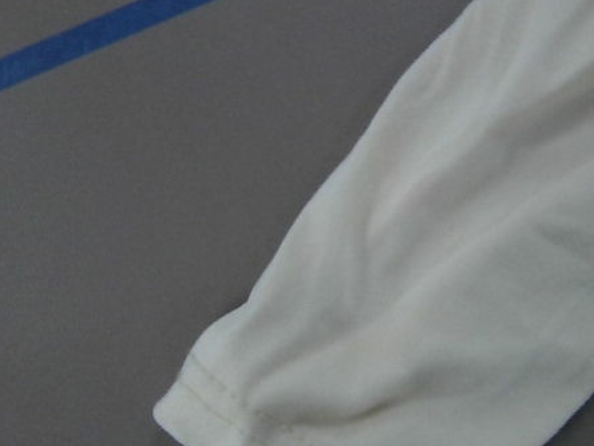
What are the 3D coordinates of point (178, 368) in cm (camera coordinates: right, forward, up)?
(-3.2, 16.9, -3.9)

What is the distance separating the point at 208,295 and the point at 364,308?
0.044 meters

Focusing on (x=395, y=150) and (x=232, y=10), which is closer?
(x=395, y=150)

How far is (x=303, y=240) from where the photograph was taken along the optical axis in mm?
166

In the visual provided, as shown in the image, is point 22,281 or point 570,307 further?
point 22,281

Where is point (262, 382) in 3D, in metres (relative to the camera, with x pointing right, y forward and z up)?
(-0.008, 0.154, -0.040)

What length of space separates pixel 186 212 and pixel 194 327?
3.2cm

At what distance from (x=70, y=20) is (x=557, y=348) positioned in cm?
16.8

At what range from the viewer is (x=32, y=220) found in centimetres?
18.2

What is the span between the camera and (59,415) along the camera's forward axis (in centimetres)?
17.0

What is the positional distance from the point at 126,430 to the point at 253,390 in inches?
1.57

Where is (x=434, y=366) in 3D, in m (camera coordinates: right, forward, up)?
(0.034, 0.154, -0.036)

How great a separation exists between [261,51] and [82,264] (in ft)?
0.261

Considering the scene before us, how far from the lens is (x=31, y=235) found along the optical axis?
0.595 feet

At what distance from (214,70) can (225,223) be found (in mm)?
46

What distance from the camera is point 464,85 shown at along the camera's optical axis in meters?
0.170

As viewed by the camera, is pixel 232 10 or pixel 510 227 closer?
pixel 510 227

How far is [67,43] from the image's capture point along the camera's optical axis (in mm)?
192

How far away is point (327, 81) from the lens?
182 millimetres

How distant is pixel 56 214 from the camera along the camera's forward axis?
182 millimetres

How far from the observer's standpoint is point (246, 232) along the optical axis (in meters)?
0.175
